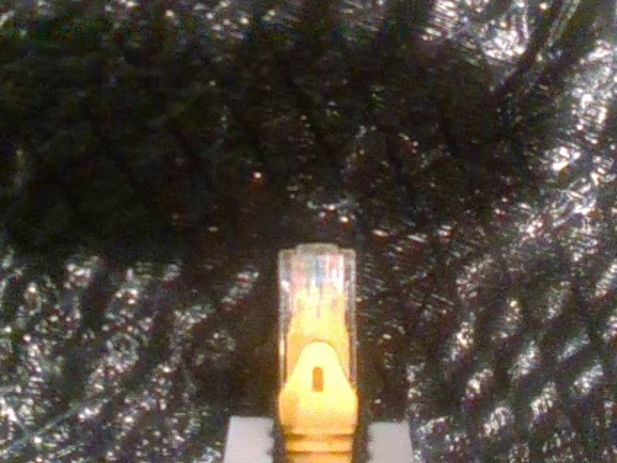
Estimate depth: the point at 288,44. I need it in centimeters. Tell me briefly. Somewhere near 12.4 cm.
What's the distance to the point at 345,306 from the camera position, in centimeters? Tell me briefly. Approximately 13.6 cm.
Depth reading at the point at 267,89, in centimeters? Answer in a sentence. It's roughly 12.6 cm from the lens.
Could you tell me how far apart the point at 64,226 and the point at 345,306 really are, in centimeters? Answer in a sentence. It's about 4.3 cm.
Measure how far the point at 166,171 and the point at 288,44 are from each other. I need it in centimeters. Tell me briefly. approx 2.5 cm
From the camera, how far is the point at 64,226, in centimeters? Tell me briefly. Estimated at 12.9 cm.
Guess how far the point at 348,396 is from the lens. I need it in centimeters. Tell me briefly. About 13.3 cm.
